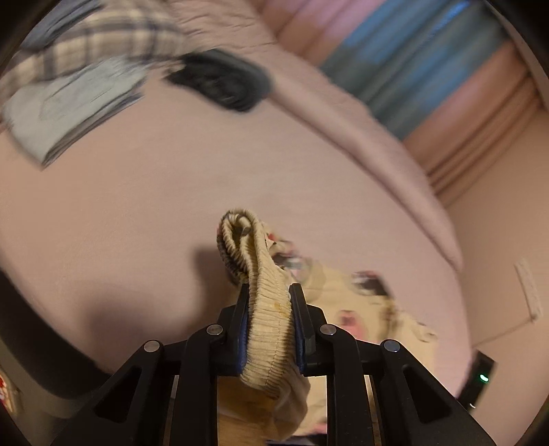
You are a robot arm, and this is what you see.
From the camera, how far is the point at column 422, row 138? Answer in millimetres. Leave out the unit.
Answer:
1131
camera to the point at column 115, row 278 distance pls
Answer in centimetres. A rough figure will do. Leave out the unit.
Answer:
13
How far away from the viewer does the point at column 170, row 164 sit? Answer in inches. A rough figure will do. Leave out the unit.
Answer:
9
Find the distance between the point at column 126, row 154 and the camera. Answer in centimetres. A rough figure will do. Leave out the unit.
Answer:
19
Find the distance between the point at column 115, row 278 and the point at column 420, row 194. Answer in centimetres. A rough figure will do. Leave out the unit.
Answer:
88
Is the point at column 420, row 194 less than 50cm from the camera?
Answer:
no
